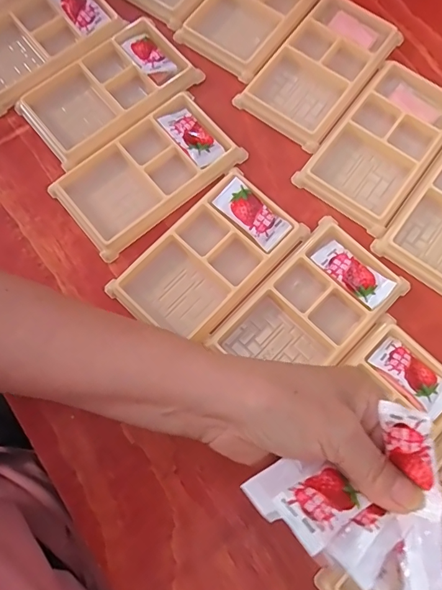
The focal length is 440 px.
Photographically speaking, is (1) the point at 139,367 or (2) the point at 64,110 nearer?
(1) the point at 139,367

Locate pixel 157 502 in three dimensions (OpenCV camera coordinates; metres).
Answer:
(-0.042, 0.138, 0.295)

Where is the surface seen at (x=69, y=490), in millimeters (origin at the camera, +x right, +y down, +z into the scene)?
(-101, 131, 298)

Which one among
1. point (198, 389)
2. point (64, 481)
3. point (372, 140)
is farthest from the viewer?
point (372, 140)

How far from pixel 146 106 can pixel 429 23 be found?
252 millimetres

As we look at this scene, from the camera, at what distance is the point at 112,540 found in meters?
0.286

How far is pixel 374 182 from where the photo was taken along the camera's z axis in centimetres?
34.9

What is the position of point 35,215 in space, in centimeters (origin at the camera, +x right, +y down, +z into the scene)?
(-14.4, -6.1, 34.5)

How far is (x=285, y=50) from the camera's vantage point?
0.369m

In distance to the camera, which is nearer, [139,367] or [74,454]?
[139,367]

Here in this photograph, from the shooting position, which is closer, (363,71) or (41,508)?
(41,508)

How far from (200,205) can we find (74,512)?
23.2 centimetres

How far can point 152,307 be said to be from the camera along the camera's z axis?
12.94 inches

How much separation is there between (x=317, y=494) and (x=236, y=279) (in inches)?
6.34

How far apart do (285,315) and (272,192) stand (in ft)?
0.323

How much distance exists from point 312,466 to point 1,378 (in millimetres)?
170

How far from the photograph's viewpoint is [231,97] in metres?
0.370

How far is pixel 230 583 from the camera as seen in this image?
283mm

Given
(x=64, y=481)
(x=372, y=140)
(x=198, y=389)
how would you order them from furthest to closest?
(x=372, y=140) → (x=64, y=481) → (x=198, y=389)

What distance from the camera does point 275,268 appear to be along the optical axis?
33.1 centimetres

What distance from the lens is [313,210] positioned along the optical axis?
1.137 ft

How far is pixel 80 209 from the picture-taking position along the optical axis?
13.77 inches

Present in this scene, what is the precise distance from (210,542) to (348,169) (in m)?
0.288
